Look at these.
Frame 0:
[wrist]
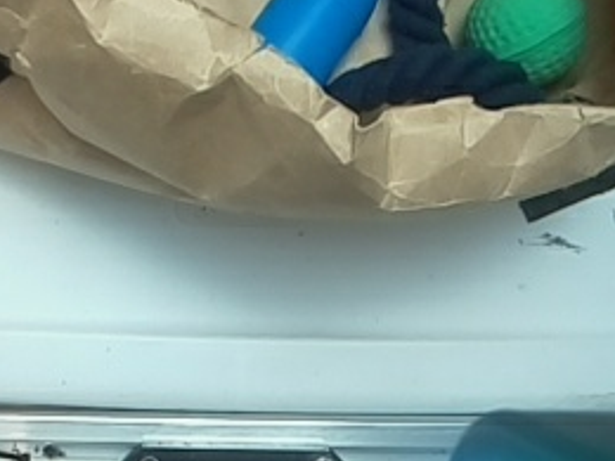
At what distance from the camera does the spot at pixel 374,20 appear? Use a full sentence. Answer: The spot at pixel 374,20 sits 0.279 m from the camera.
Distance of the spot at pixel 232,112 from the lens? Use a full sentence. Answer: From the lens, the spot at pixel 232,112 is about 0.173 m away.
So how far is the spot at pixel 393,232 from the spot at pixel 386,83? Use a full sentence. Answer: The straight-line distance between the spot at pixel 393,232 and the spot at pixel 386,83 is 0.064 m.
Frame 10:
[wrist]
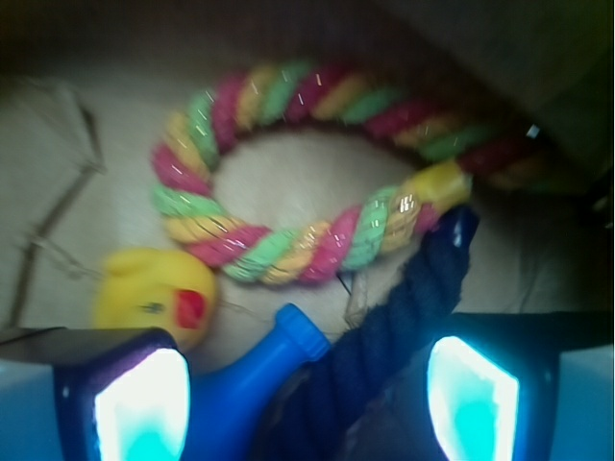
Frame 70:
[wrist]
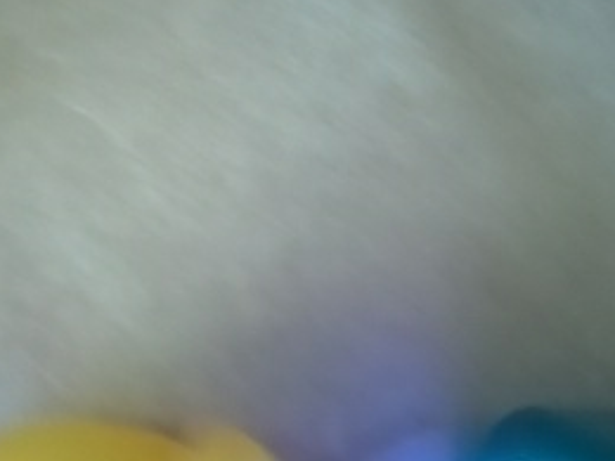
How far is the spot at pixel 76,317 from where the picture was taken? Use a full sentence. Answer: The picture puts the spot at pixel 76,317 at a depth of 0.083 m.
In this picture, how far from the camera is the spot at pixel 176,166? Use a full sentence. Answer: From the viewpoint of this photo, the spot at pixel 176,166 is 0.085 m away.
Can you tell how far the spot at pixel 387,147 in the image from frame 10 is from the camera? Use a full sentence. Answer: From where the picture was taken, the spot at pixel 387,147 in the image from frame 10 is about 0.142 m away.
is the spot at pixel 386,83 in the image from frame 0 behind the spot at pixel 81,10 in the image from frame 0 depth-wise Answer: yes
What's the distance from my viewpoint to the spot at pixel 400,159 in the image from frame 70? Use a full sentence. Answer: From the lens, the spot at pixel 400,159 in the image from frame 70 is about 0.088 m away.
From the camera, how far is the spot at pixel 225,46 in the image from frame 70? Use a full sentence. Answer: The depth at the spot at pixel 225,46 in the image from frame 70 is 0.085 m.
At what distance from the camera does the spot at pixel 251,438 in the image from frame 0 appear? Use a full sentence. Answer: Measured from the camera, the spot at pixel 251,438 in the image from frame 0 is 0.286 m away.
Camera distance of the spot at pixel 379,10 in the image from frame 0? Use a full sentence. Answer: The picture puts the spot at pixel 379,10 in the image from frame 0 at a depth of 0.279 m.
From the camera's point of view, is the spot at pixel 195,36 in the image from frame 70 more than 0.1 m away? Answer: no
